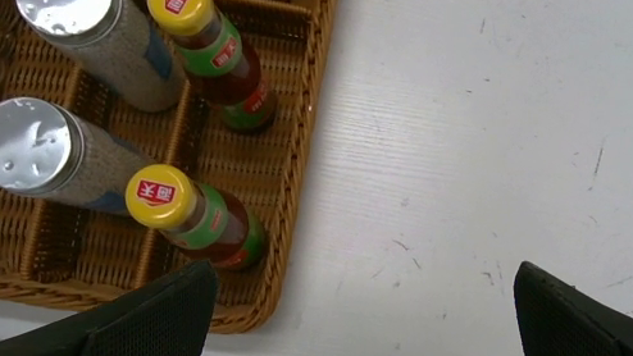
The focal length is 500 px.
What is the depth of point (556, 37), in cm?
49.5
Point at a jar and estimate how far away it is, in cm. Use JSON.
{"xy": [72, 0], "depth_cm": 30.5}
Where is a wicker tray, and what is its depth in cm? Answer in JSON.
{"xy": [46, 254], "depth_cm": 39.7}
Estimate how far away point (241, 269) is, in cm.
41.5
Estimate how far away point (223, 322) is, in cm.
38.5
